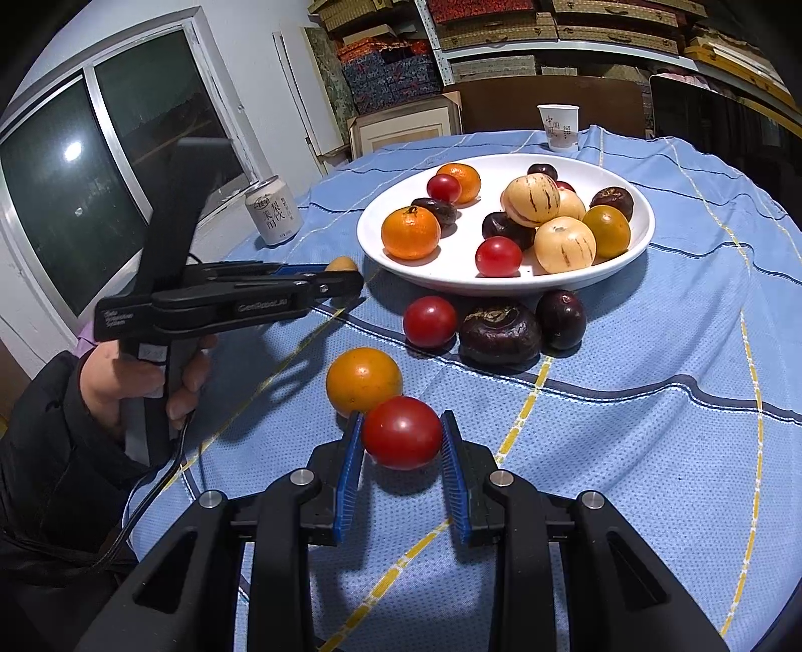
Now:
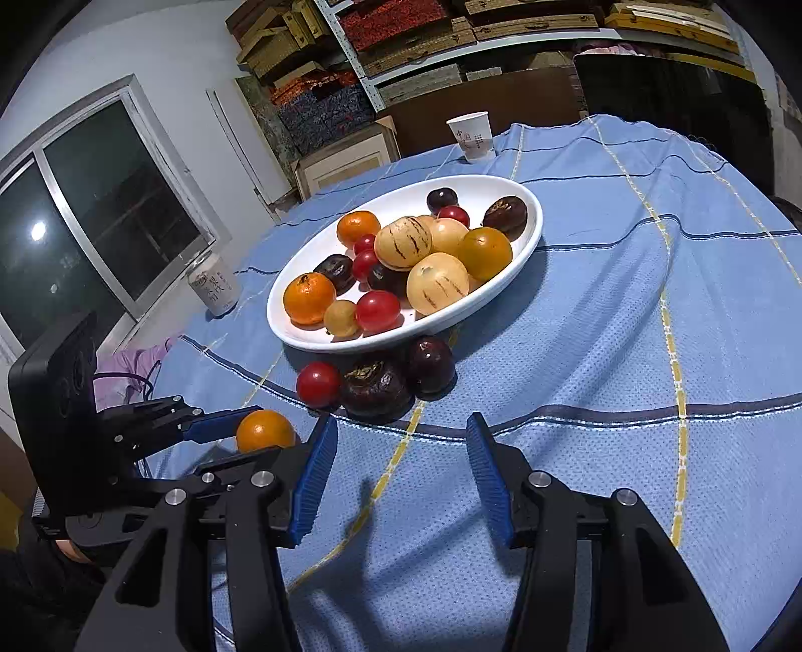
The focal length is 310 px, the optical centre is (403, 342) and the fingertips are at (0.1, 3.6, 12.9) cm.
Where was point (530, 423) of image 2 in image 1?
[669, 387]
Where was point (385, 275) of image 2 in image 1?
[507, 226]
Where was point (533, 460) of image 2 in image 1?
[665, 424]
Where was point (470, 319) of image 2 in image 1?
[589, 289]
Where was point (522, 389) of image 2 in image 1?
[645, 361]
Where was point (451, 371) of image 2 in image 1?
[582, 332]
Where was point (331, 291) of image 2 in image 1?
[436, 230]
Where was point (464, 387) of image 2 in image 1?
[590, 350]
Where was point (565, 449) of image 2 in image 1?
[683, 420]
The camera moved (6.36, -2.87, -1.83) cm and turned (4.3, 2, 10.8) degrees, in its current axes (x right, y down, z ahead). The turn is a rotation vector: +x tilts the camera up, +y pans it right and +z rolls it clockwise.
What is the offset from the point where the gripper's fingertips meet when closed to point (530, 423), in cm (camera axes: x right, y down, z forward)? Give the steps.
In image 1: (669, 387)
Lens distortion: too large to triangulate
Estimated depth ≈ 12.3 cm
Right of the camera ≈ 5.5 cm
Down from the camera ≈ 3.5 cm
From the fingertips = (right, down, depth) - fingertips = (5.5, 3.5, 12.3) - (0.1, 3.6, 12.9) = (5.4, -0.1, -0.6) cm
Would the fingertips close on that exact spot? no
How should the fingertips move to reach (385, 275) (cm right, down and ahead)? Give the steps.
In image 1: (507, 226)
Lens distortion: too large to triangulate
Estimated depth ≈ 22.3 cm
Right of the camera = (x - centre x) * depth / focal length = (385 - 403) * 22.3 / 310 = -1.3 cm
Down from the camera = (y - centre y) * depth / focal length = (275 - 342) * 22.3 / 310 = -4.8 cm
From the fingertips = (right, down, depth) - fingertips = (-1.3, -4.8, 22.3) - (0.1, 3.6, 12.9) = (-1.4, -8.4, 9.4) cm
Would the fingertips close on that exact spot? no
